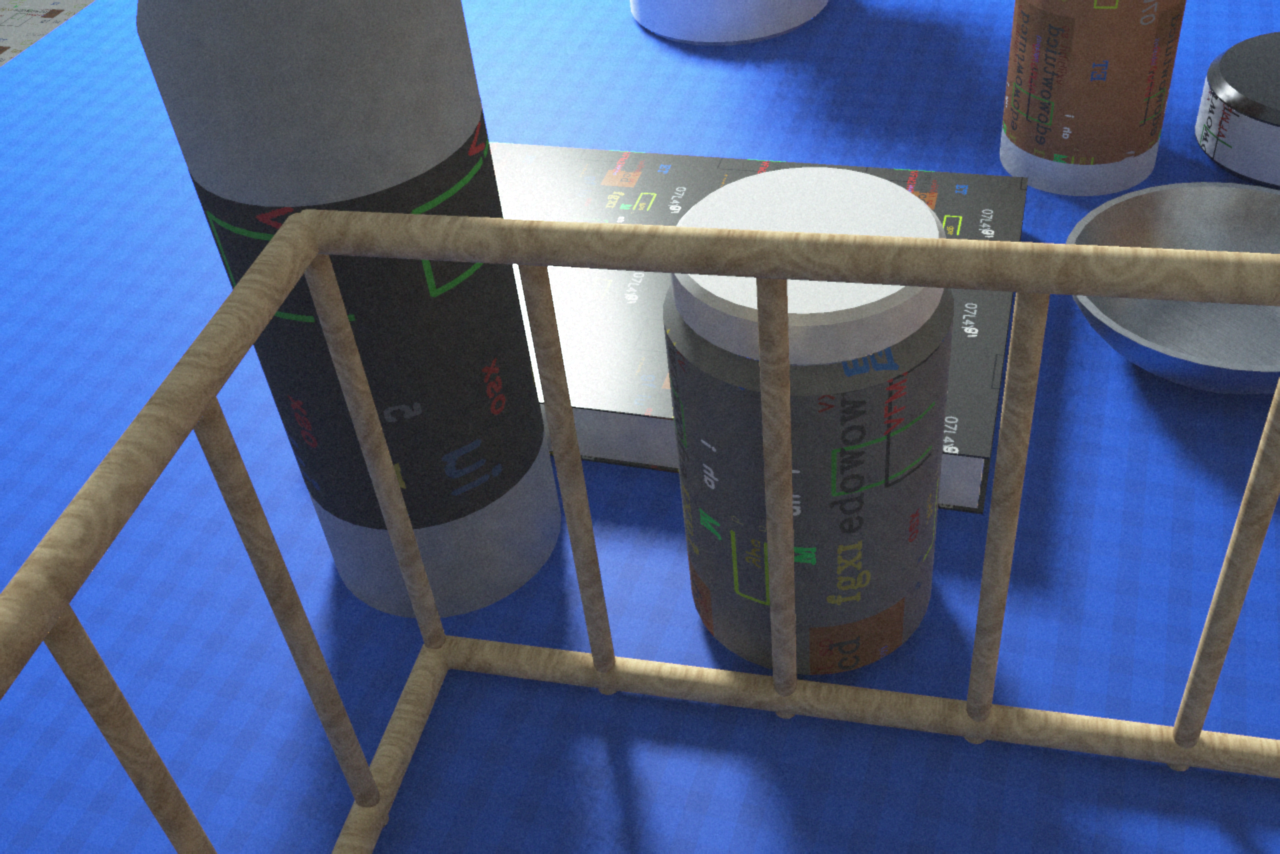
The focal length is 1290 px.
- I'm trying to tell which is farther from the camera, pixel (x=321, y=236) or pixel (x=690, y=457).
A. pixel (x=321, y=236) B. pixel (x=690, y=457)
- B
- I'd like to know which is nearer the camera: pixel (x=129, y=560) or the jar located at (x=838, y=427).
A. the jar located at (x=838, y=427) B. pixel (x=129, y=560)
- A
- What's the camera depth reading for pixel (x=218, y=5)?
A. 20 in B. 3 in C. 11 in D. 6 in
- C
- What's the range from the camera to pixel (x=1237, y=391)?
A. 17 in B. 118 in C. 32 in D. 62 in
- A
- What's the depth to pixel (x=92, y=267)?
A. 3 in B. 23 in C. 11 in D. 5 in
- B
- Checking: how far is pixel (x=1063, y=226) from my camera right now?
A. 36 in B. 21 in
- B
- What distance is there between the jar located at (x=838, y=427) and pixel (x=690, y=457)? No need to be exact.
- 2 in.
